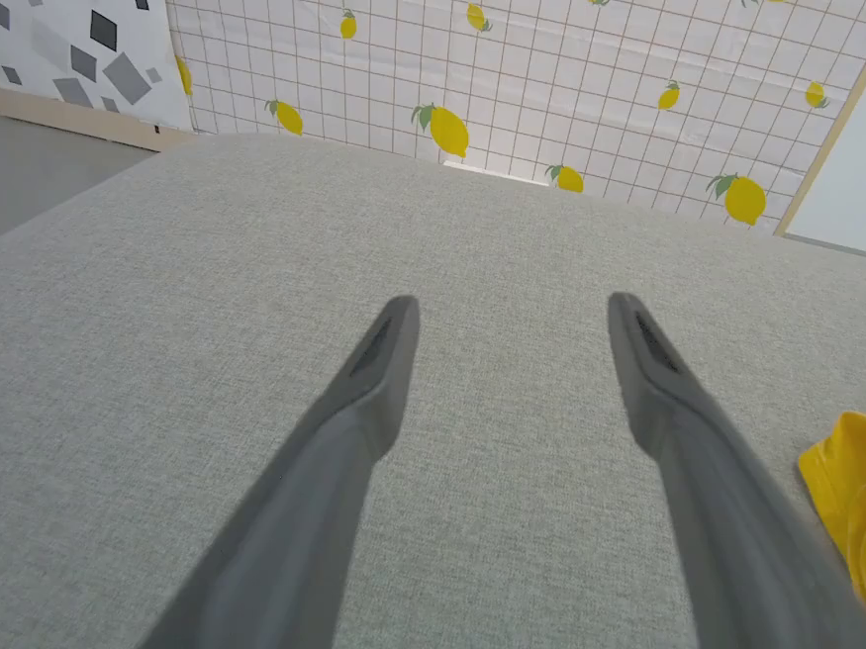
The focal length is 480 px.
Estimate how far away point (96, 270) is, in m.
0.27
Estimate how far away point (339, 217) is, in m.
0.34
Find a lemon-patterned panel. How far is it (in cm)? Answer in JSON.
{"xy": [509, 55], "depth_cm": 85.5}
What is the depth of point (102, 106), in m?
1.04
